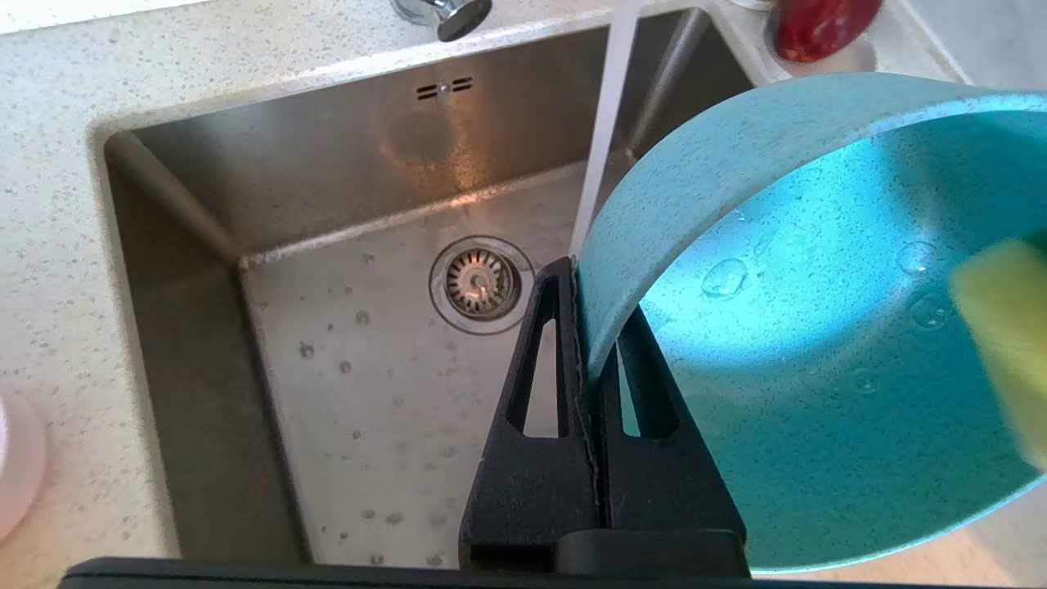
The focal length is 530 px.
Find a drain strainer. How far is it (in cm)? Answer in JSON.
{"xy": [481, 275], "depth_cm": 57.9}
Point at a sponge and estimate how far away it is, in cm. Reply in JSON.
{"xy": [998, 287], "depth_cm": 12.3}
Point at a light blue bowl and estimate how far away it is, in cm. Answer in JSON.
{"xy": [845, 178], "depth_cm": 13.4}
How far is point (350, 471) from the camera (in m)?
0.497
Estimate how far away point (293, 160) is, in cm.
44.7
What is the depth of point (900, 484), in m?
0.127
